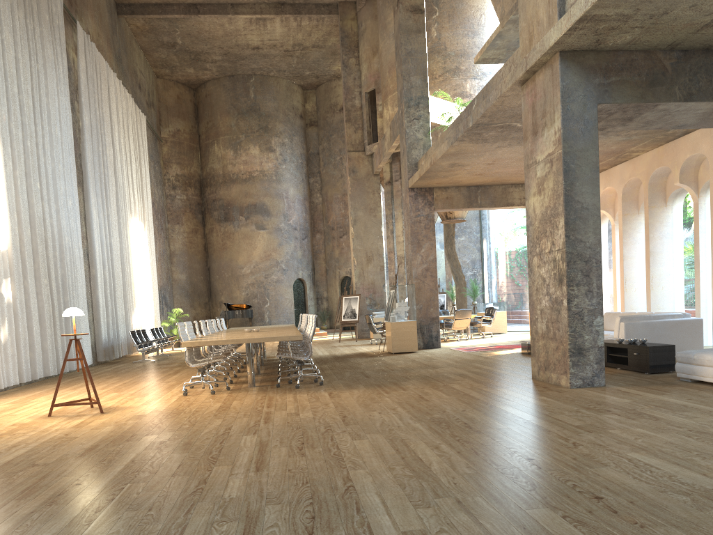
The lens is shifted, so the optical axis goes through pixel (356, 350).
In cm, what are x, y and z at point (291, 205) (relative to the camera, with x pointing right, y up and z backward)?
(-297, 662, -2793)

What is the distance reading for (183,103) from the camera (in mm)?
27558

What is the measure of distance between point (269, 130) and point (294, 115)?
5.44 ft

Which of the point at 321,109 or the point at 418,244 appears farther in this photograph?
the point at 321,109

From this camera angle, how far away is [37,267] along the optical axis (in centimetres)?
1185

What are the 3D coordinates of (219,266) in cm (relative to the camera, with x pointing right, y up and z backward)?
(-625, 383, -2796)

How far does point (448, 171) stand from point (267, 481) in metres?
10.4

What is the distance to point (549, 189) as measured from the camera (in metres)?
7.40

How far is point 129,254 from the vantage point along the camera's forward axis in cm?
1901

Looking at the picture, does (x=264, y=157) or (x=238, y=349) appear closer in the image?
(x=238, y=349)

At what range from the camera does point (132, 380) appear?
11.2 meters

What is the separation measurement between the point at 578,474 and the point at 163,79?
28092 millimetres

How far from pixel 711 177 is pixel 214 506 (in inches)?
413

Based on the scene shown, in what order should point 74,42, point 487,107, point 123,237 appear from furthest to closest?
point 123,237 > point 74,42 > point 487,107

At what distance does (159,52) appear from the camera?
24.1m

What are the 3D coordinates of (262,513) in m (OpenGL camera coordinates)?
(-0.51, -0.89, -3.32)

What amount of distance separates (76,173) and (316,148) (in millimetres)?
16354

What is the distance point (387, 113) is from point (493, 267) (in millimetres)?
15045

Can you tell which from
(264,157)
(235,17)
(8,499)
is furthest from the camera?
(264,157)

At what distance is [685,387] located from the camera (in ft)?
22.2

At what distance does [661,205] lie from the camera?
40.3 feet

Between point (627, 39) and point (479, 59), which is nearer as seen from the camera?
point (627, 39)

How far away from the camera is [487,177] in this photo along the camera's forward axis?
45.2ft
